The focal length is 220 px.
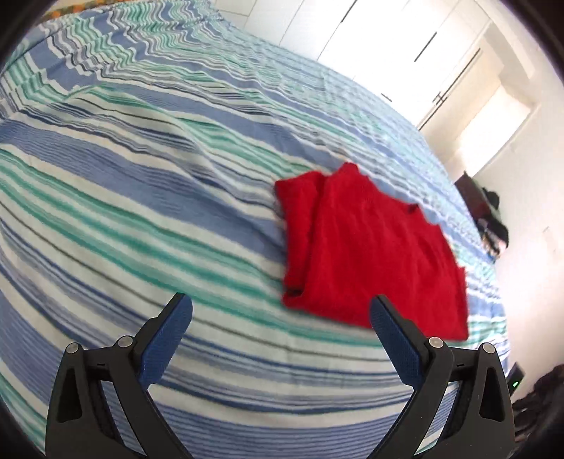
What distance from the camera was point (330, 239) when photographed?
0.233 m

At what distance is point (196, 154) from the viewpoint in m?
0.230

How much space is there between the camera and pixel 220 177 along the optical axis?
0.231 meters

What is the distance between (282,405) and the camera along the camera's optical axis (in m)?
0.127

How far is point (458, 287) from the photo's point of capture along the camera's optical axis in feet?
1.022

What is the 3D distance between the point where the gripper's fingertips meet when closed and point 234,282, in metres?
0.060

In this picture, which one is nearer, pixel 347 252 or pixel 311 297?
pixel 311 297

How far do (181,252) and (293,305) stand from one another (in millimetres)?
107

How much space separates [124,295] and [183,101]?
314 millimetres

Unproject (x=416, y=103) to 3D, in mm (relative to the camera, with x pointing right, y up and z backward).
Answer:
(1465, 1382, -1682)

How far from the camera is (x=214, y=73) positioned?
39.4 cm

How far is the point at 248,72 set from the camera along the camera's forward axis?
0.481m

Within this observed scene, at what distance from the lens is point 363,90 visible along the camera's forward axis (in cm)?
105.4

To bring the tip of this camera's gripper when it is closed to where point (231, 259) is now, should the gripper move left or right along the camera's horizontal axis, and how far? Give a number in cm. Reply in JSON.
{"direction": "left", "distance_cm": 4.2}

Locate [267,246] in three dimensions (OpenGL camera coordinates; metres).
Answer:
(-0.011, -0.014, -0.211)

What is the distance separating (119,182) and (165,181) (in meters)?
0.053

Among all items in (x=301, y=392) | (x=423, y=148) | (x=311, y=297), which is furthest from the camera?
(x=423, y=148)

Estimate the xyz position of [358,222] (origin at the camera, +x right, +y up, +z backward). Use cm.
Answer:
(10.2, 1.2, -26.9)

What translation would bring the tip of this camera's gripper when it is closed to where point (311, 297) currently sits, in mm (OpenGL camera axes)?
(28, -21, -50)

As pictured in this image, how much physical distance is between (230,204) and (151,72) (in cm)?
38.5

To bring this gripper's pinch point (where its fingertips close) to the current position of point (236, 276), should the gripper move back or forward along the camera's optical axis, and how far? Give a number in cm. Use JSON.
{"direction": "forward", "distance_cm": 5.0}

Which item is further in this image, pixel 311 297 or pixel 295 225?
pixel 295 225

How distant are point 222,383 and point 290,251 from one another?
13.2 centimetres

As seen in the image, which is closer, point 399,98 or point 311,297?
point 311,297

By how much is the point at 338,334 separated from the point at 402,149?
27.29 inches

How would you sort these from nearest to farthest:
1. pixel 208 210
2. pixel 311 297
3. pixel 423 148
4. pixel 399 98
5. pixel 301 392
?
pixel 301 392 < pixel 311 297 < pixel 208 210 < pixel 423 148 < pixel 399 98

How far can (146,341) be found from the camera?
0.205 ft
